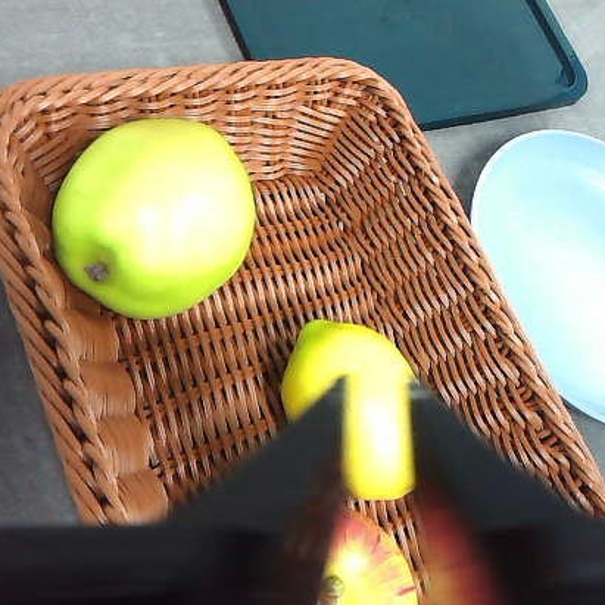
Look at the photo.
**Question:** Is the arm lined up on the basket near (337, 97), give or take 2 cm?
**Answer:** No.

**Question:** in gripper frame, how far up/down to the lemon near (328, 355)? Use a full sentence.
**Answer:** The gripper's vertical error to the lemon near (328, 355), expressed in its own frame, is 5.8 cm down.

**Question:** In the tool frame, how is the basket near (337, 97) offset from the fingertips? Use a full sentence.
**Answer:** The fingertips will meet the basket near (337, 97) after a gripper-frame move of 2.0 cm left, 3.0 cm up and 23.2 cm forward.

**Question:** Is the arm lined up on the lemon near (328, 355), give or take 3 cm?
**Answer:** No.

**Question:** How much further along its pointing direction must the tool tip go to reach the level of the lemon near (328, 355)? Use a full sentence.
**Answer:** The forward offset of the lemon near (328, 355) from the gripper's fingertips along the approach axis is 12.3 cm.

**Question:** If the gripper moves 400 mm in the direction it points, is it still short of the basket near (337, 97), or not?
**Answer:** No.

